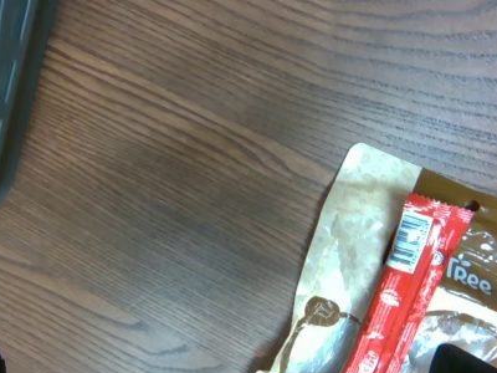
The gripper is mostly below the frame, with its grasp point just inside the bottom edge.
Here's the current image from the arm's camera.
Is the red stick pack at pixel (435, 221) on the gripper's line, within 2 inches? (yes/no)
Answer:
no
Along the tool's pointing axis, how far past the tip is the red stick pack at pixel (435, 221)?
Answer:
approx. 124 millimetres
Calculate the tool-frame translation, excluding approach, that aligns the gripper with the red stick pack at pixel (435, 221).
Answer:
right by 122 millimetres and down by 21 millimetres
